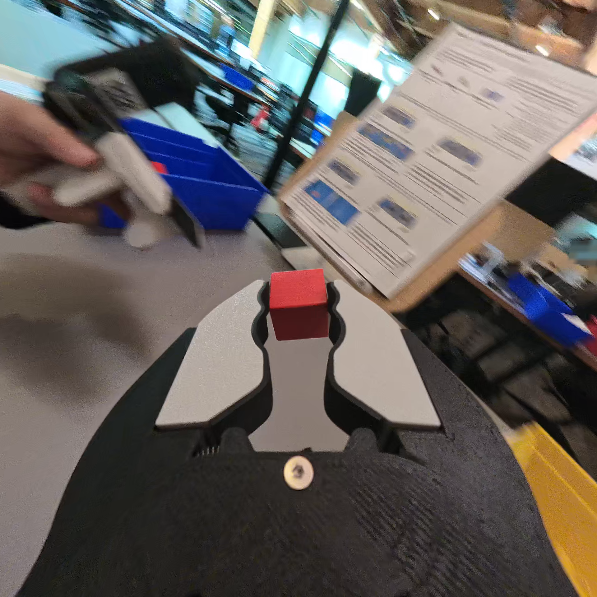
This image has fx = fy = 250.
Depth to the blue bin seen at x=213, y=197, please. 17.4in
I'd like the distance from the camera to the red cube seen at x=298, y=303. 5.0in
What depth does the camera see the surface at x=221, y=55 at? 150.0in
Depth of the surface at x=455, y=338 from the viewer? 99.3in
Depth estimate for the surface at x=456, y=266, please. 14.9in
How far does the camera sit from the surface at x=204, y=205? 17.5in
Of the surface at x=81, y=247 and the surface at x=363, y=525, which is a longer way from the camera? The surface at x=81, y=247
